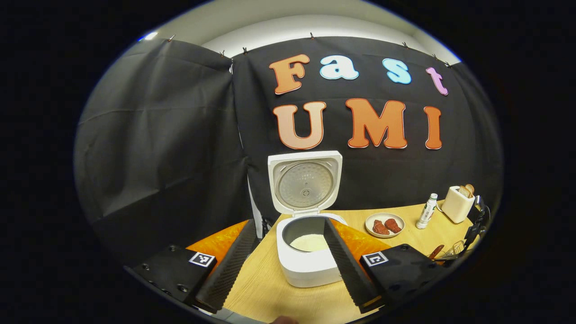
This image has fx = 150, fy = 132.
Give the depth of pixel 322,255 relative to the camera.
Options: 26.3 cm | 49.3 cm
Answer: 26.3 cm
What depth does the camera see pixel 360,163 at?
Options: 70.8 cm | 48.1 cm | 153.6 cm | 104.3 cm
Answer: 70.8 cm
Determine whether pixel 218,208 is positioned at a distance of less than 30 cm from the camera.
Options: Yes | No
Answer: No
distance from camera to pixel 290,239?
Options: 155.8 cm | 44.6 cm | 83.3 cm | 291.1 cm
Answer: 44.6 cm
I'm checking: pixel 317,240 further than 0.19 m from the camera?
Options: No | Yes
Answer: Yes
